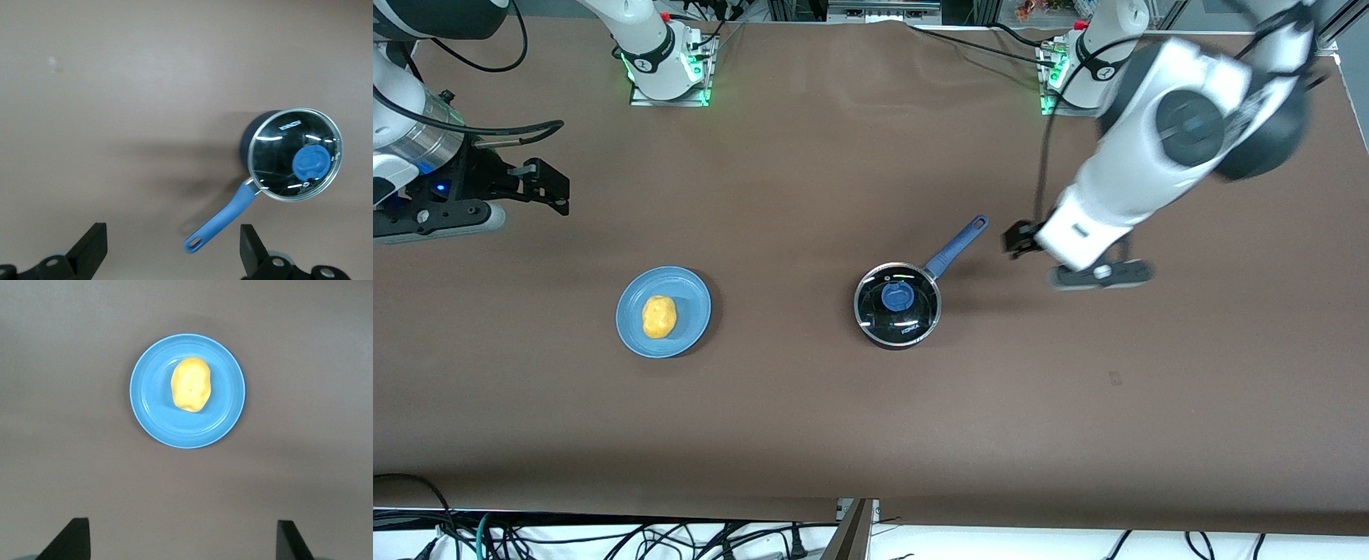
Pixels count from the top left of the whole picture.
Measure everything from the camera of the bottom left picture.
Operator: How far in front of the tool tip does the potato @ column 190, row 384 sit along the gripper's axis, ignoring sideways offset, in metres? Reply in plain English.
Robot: The gripper's remaining advance to be level with the potato @ column 190, row 384 is 0.365m.
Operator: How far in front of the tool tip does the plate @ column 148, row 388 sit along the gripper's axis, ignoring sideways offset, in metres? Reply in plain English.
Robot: The gripper's remaining advance to be level with the plate @ column 148, row 388 is 0.409m.
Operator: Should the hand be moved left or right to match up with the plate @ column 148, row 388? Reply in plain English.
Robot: The lateral correction needed for the plate @ column 148, row 388 is to the left.
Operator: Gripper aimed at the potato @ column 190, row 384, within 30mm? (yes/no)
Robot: no
